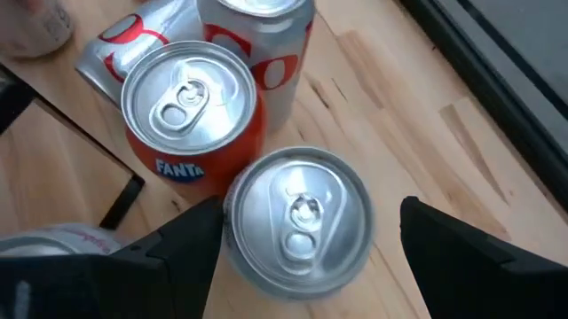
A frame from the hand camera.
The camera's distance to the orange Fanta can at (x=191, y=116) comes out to 10.8 cm.
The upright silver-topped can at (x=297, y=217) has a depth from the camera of 10.0 cm.
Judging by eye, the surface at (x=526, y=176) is 21.9 cm from the camera.
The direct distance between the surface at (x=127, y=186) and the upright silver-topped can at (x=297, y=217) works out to 14.7 cm.
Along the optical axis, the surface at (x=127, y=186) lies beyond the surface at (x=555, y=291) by 14.5 cm.
